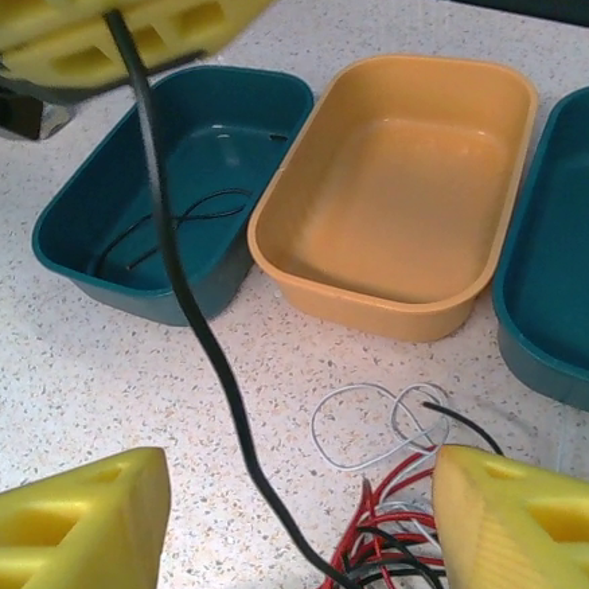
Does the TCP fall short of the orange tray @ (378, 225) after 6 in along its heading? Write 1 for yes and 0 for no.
1
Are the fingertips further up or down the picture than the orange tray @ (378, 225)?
down
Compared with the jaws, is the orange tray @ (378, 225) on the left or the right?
right
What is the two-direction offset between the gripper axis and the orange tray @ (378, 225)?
right 2.6 in, down 3.0 in
